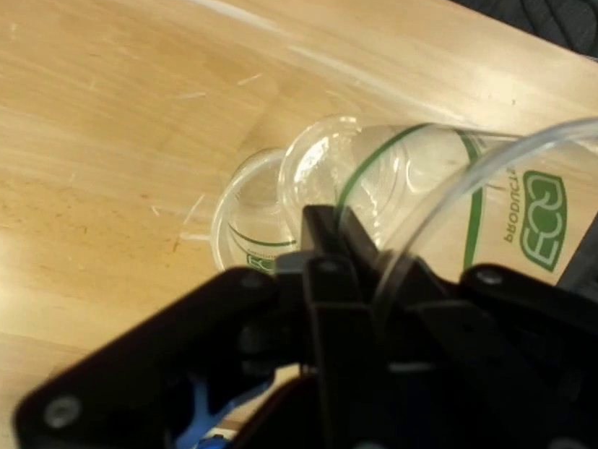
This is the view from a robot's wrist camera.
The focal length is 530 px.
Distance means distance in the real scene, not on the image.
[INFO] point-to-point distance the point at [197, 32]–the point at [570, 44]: 1.350m.
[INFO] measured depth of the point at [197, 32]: 0.352m.
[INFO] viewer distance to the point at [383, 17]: 0.373m.
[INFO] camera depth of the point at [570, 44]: 1.423m.
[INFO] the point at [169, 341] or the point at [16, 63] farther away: The point at [16, 63].
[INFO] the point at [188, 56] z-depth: 0.353m.
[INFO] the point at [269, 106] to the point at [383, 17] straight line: 0.100m.
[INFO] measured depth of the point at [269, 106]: 0.369m.
